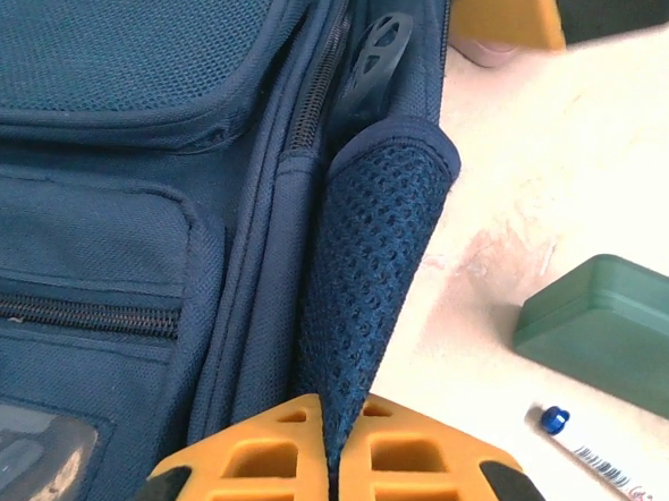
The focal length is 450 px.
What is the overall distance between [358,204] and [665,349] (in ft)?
0.518

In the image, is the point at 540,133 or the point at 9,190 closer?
the point at 9,190

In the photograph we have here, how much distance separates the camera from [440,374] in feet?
0.705

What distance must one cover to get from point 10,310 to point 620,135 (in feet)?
1.090

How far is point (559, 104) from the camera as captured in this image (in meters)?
0.288

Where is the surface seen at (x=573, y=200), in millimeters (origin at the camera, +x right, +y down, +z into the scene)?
(140, -30, 261)

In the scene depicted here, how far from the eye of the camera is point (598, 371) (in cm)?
20.3

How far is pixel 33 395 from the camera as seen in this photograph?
0.451 feet

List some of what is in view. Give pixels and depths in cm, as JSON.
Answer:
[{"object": "marker", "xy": [604, 457], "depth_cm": 20.6}, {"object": "green book", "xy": [621, 327], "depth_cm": 17.2}]

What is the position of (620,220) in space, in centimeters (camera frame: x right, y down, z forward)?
(16.6, -1.7, 25.8)

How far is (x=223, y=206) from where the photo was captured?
0.476 feet

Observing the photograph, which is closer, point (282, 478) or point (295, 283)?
point (282, 478)

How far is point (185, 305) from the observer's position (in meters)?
0.129

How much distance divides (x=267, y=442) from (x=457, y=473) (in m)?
0.030

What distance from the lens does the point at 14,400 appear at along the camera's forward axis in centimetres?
13.8

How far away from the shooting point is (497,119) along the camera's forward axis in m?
0.279

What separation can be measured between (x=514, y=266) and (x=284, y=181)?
0.164 meters
